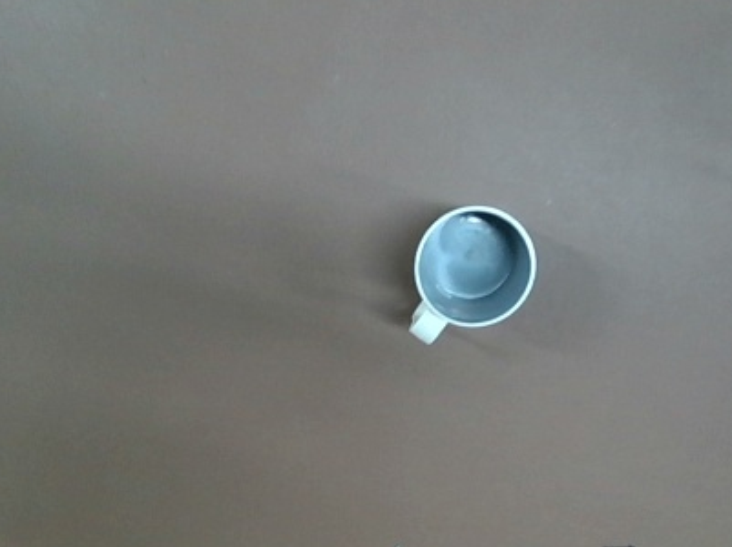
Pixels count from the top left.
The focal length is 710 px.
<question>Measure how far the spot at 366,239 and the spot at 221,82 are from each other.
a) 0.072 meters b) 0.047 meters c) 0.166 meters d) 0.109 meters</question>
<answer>c</answer>
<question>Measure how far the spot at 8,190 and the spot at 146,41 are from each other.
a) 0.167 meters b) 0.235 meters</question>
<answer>a</answer>
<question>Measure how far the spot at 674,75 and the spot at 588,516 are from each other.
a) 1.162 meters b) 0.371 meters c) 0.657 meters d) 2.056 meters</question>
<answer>b</answer>
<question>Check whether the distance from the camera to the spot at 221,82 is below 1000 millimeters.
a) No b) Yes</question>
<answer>b</answer>
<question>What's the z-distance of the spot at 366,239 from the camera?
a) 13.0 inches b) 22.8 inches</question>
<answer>b</answer>
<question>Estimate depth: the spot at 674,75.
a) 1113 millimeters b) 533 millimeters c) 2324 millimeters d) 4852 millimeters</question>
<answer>b</answer>
